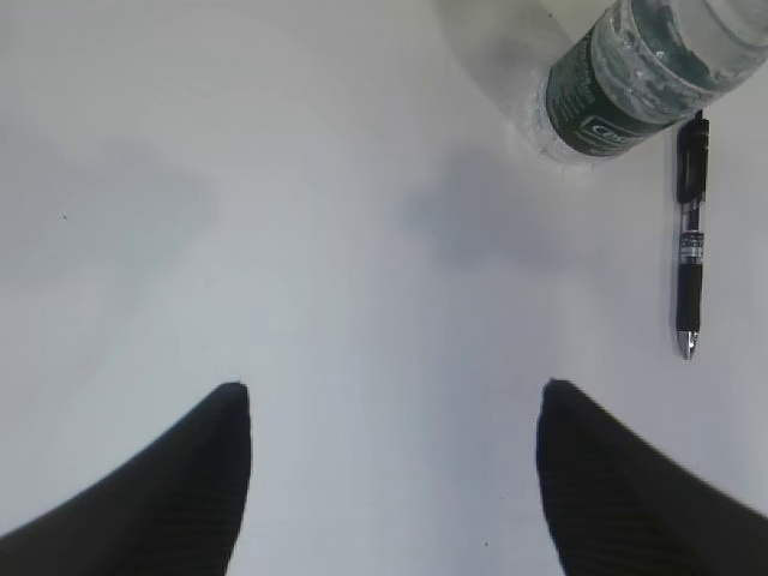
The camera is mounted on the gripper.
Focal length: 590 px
**Question:** If you stood in front of the camera facing into its lens, which hand would be on the side of the bottle at column 654, row 60: right or left?
**Answer:** left

**Question:** Suppose the lens is sharp at the distance of the bottle at column 654, row 60. Is the pen at column 694, row 135 blurry from being behind the focus or in front of the focus?
**Answer:** behind the focus

**Question:** A gripper starting at the camera moves straight at a fixed speed. Which of the pen at column 694, row 135 or the bottle at column 654, row 60 takes less time to reach?
**Answer:** the bottle

**Question:** Which way does the pen at column 694, row 135 travel if it's shoved outward, away from the photo's middle, right or left?
**Answer:** right

